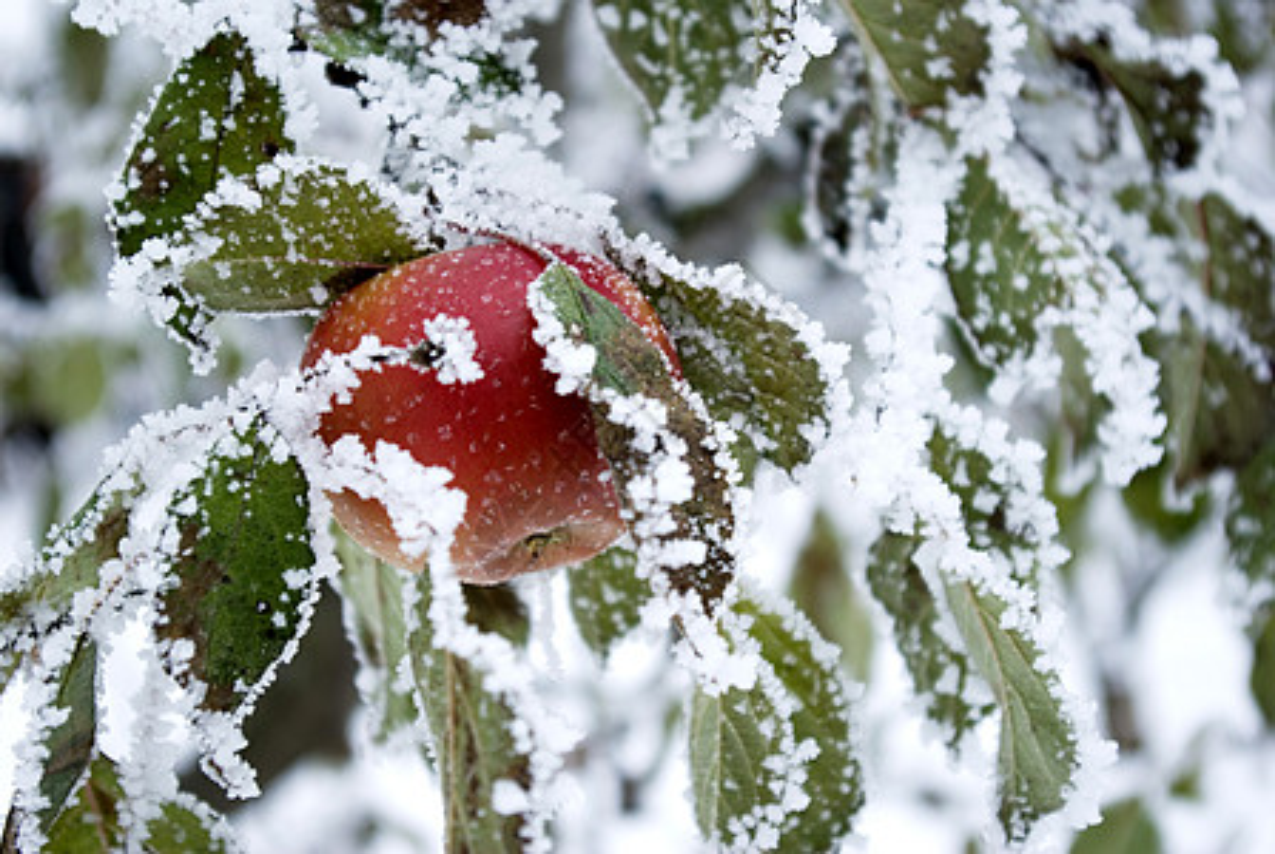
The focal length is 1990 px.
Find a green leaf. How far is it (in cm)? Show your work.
Pixel: (621, 442)
Edges: (564, 266), (724, 590)
Apparent size = √((724 − 564)² + (590 − 266)²) = 361 px
True size ≈ 6.5 cm
Depth = focal length × true size / apparent size = 1990 × 6.5 / 361 = 35.8 cm
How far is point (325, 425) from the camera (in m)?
0.38
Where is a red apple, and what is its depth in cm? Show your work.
Pixel: (482, 417)
Edges: (419, 260), (547, 567)
Apparent size = √((547 − 419)² + (567 − 260)²) = 333 px
True size ≈ 6.3 cm
Depth = focal length × true size / apparent size = 1990 × 6.3 / 333 = 37.6 cm
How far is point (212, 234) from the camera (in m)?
0.38
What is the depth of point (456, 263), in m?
0.39
